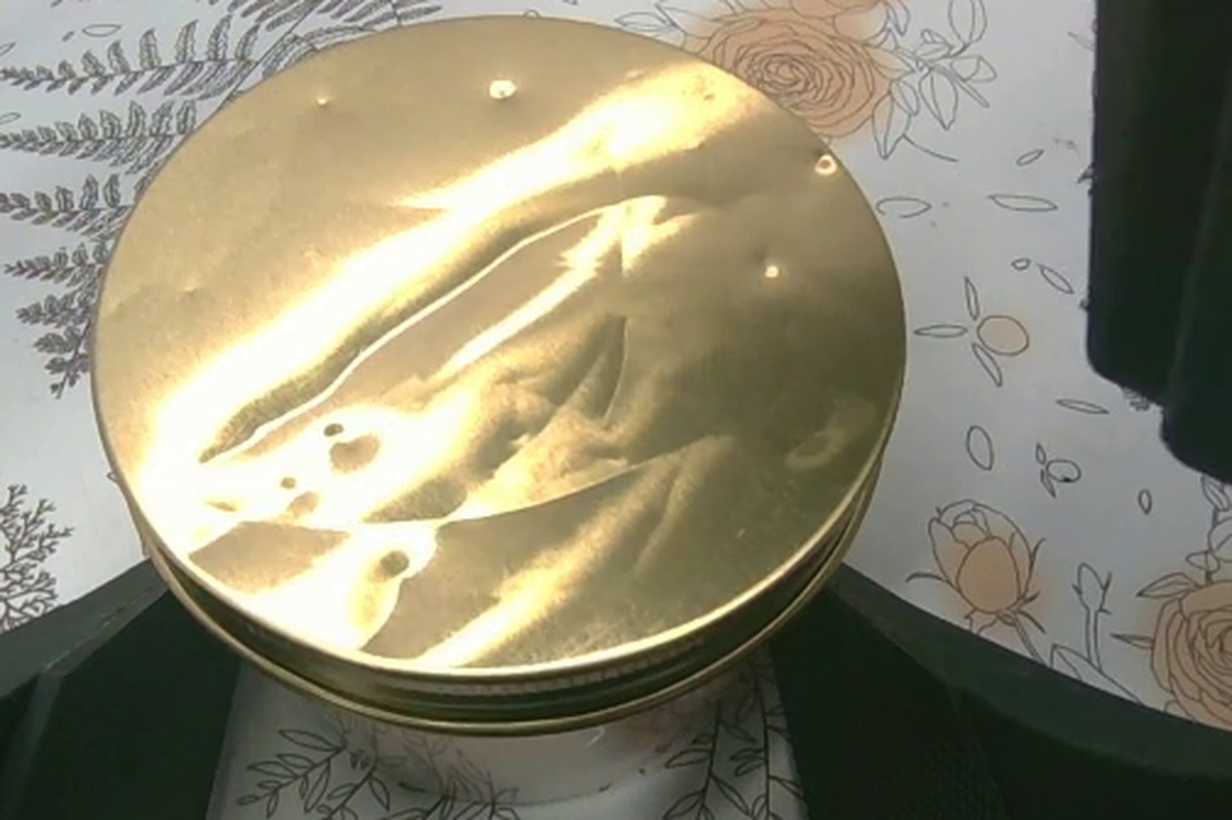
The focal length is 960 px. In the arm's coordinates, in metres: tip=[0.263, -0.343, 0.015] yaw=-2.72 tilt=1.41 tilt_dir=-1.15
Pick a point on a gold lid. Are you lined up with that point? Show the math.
Gold lid: pixel (498, 339)
Spot straight below the gripper: (501, 548)
Gap right in the picture ≈ -0.001 m
Gap up in the picture ≈ -0.005 m, ignoring height (the point only appears above the landing spot because of the viewpoint)
Picture right, in the arm's axes = (cos(yaw), sin(yaw)) = (cos(-2.72), sin(-2.72)) = (-0.912, -0.409)
Picture up, in the arm's axes = (-sin(yaw), cos(yaw)) = (0.409, -0.912)
Move = gap right × picture right + gap up × picture up = -0.001 × (-0.912, -0.409) + (-0.005) × (0.409, -0.912) = (-0.001, 0.005) m
New position = tip + move = (0.263, -0.343) + (-0.001, 0.005) = (0.262, -0.338) m
Length of the move = √((-0.001)² + 0.005²) = 0.005 m
Lined up (within 0.02 m)? 0.005 < 0.02, so yes
